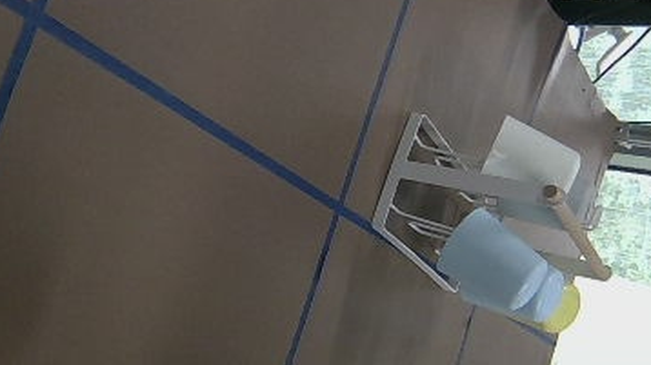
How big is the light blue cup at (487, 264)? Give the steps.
Physical size ≈ 9.8 cm
Endpoints: (451, 234), (530, 300)
Apparent size = √((530 - 451)² + (300 - 234)²) = 103 px
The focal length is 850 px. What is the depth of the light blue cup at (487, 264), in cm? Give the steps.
Distance from the camera = focal length × physical size / apparent size = 850 × 9.8 / 103 = 80.9 cm
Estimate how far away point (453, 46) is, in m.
0.940
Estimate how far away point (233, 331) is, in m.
0.713
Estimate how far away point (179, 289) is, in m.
0.649
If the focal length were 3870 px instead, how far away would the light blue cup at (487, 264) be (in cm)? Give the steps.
Distance from the camera = focal length × physical size / apparent size = 3870 × 9.8 / 103 = 368.2 cm
